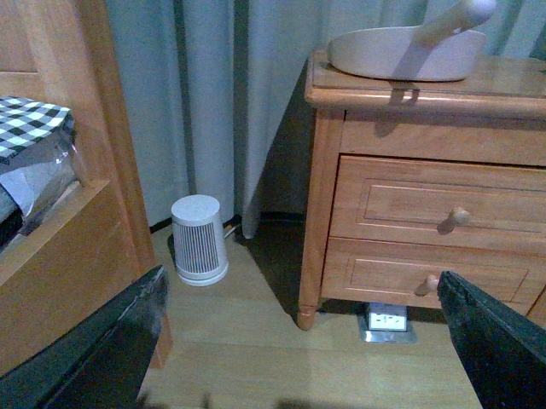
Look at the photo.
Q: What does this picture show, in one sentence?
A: It shows a gripper's view of a room corner with wooden furniture, a curtain and a white cylinder on the floor.
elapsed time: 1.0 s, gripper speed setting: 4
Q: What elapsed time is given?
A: 1.0 s
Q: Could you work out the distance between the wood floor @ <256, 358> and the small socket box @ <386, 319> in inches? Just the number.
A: 10.8
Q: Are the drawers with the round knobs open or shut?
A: The drawers are shut.
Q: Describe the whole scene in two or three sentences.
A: A wooden chest of drawers with round knobs stands on the right, with a large pale rounded object resting on top. A white ribbed cylinder sits on the floor in front of a blue-grey curtain, and wooden furniture holding a checkered cloth is on the left. Dark gripper fingers reach in from both lower corners.
